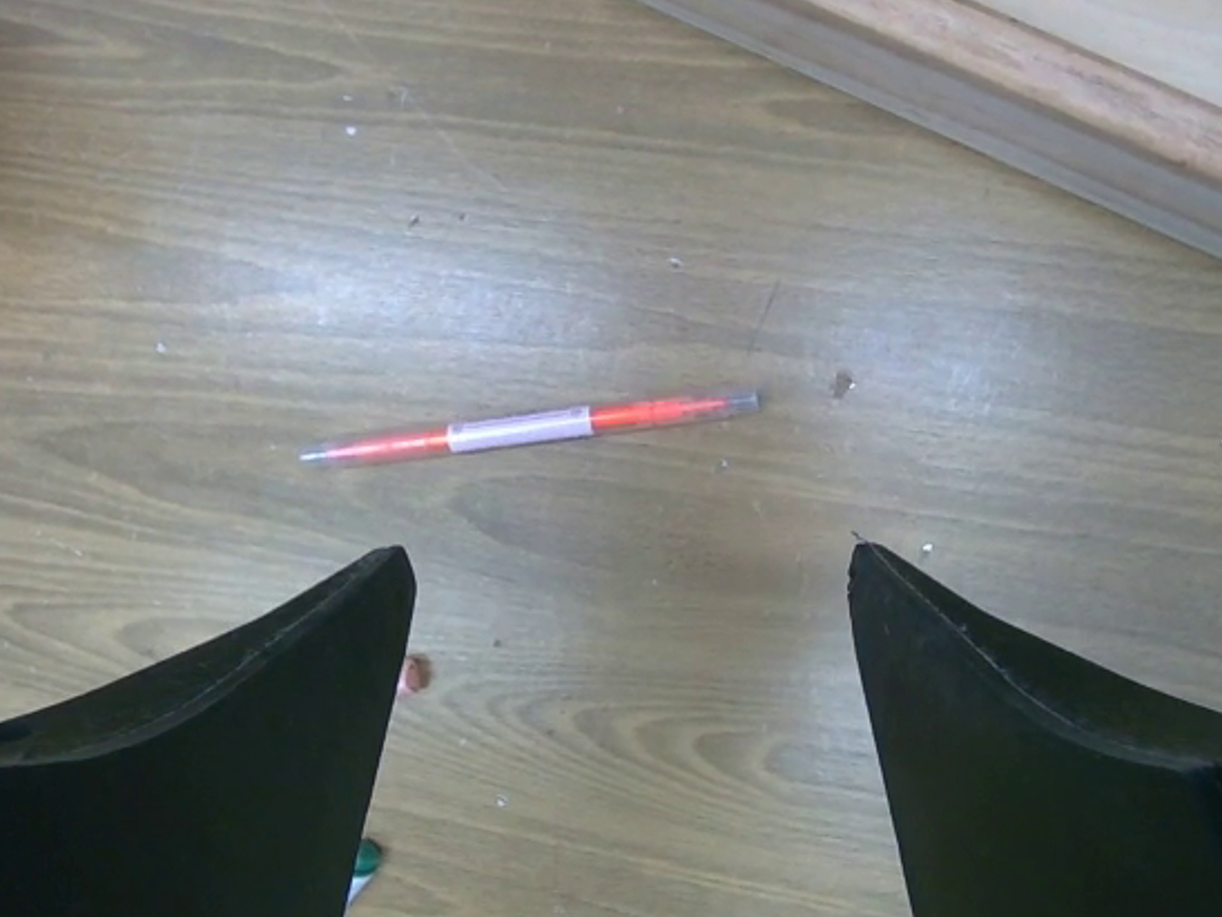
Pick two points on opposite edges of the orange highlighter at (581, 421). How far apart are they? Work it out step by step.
True span ~ 16.0 cm
Edges: (301, 458), (759, 399)
Apparent span = sqrt((759 - 301)**2 + (458 - 399)**2) = 462 px
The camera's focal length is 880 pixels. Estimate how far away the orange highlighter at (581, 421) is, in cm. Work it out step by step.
Depth = focal length * true span / apparent span = 880 * 16.0 / 462 = 30.5 cm
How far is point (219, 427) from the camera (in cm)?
30.9
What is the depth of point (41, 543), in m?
0.321
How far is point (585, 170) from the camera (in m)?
0.288
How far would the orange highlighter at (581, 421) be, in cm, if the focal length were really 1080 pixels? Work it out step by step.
Depth = focal length * true span / apparent span = 1080 * 16.0 / 462 = 37.4 cm
